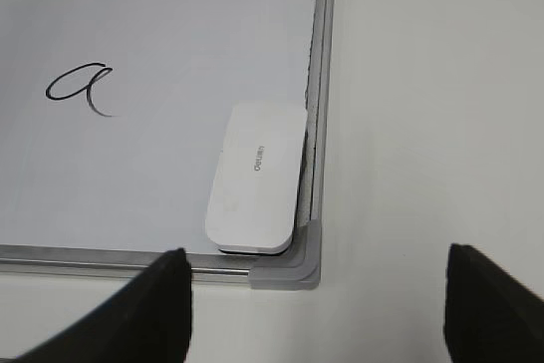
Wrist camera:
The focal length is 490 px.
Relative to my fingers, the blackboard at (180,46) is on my left.
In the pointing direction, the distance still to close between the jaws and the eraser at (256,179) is 22.0 cm.
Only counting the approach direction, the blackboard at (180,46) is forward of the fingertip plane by 39.7 cm.
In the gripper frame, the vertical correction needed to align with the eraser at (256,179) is 7.3 cm down.
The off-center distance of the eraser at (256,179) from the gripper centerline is 3.9 cm to the left.
